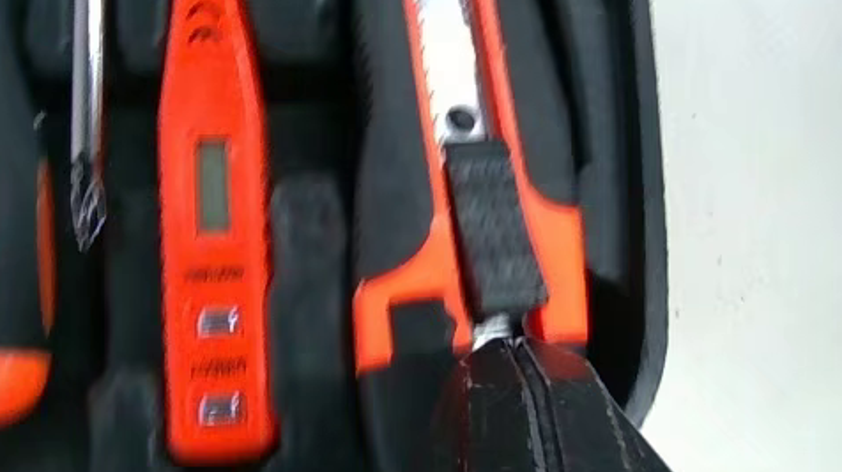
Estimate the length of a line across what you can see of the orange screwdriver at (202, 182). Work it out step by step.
Actual size ≈ 1.6 cm
Edges: (159, 184), (267, 181)
Size in pixels = √((267 - 159)² + (184 - 181)²) = 108 px
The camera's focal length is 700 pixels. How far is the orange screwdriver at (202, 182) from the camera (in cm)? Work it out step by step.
Distance = focal length × actual size / size in pixels = 700 × 1.6 / 108 = 10.4 cm
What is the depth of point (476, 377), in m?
0.09
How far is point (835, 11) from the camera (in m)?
0.15
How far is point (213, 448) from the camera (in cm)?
10.3
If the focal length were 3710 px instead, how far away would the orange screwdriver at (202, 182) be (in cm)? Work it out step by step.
Distance = focal length × actual size / size in pixels = 3710 × 1.6 / 108 = 55.0 cm
